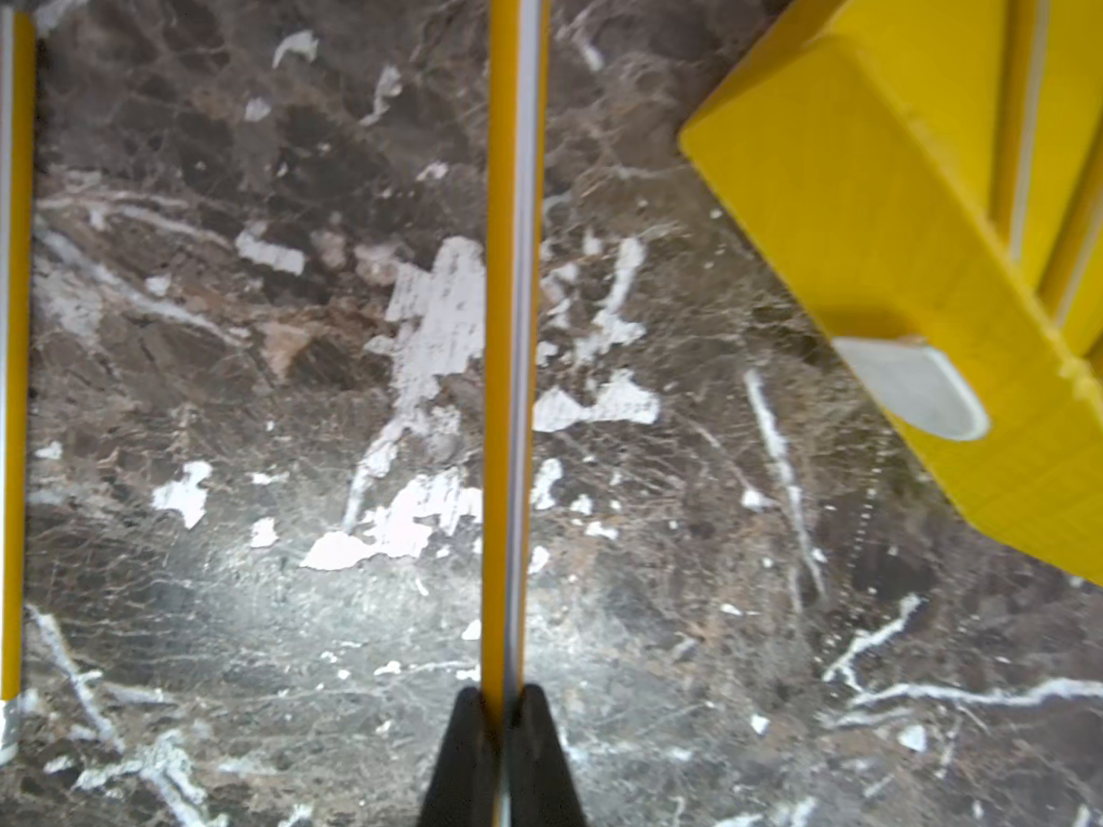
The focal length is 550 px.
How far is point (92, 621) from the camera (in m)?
0.161
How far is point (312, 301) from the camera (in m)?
0.156
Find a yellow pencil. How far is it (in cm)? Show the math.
Location: (18, 36)
Edges: (1, 764), (17, 11)
Span in pixels = √((17 − 1)² + (764 − 11)²) = 753 px
True span ≈ 18.9 cm
Distance from the camera = focal length × true span ÷ span in pixels = 550 × 18.9 ÷ 753 = 13.8 cm
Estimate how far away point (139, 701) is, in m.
0.167
